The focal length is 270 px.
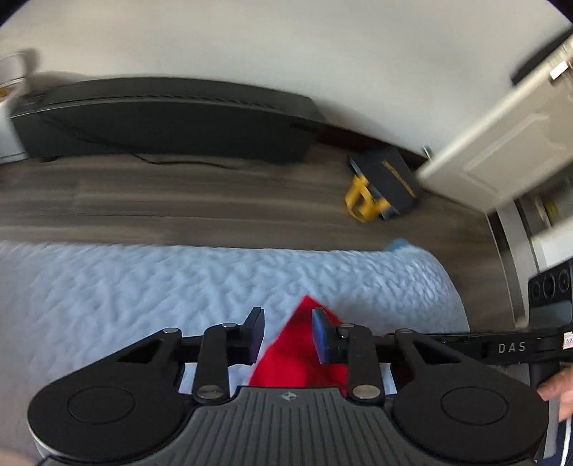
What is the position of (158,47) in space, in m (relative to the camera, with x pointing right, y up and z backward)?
(-0.351, 0.540, -0.495)

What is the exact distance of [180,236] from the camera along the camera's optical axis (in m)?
0.733

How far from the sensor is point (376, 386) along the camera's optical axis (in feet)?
0.202

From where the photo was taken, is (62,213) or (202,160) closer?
(62,213)

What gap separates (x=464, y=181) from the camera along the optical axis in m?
1.255

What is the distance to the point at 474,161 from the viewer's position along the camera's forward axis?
1.077 m

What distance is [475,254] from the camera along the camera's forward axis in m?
1.422

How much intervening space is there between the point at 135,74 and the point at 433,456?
895 millimetres

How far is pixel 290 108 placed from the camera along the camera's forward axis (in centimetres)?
73.8

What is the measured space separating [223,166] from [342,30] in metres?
0.604

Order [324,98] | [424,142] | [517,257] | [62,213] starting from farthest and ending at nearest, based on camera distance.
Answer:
[517,257] → [424,142] → [324,98] → [62,213]

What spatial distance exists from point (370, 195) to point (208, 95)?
0.721m

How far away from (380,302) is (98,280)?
293 millimetres

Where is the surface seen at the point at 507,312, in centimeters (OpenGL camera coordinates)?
(160.2, -46.5, -142.7)

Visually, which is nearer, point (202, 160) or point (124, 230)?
point (124, 230)

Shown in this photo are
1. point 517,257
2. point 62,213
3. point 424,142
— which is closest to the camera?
point 62,213

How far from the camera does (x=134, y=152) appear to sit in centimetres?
71.8

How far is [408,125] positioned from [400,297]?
3.161 feet

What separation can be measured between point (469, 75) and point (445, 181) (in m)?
0.692

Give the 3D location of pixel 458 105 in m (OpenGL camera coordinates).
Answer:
(0.702, 0.595, -0.820)

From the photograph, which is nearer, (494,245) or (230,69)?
(230,69)

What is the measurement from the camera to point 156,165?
76.7 cm

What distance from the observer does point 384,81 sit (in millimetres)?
749
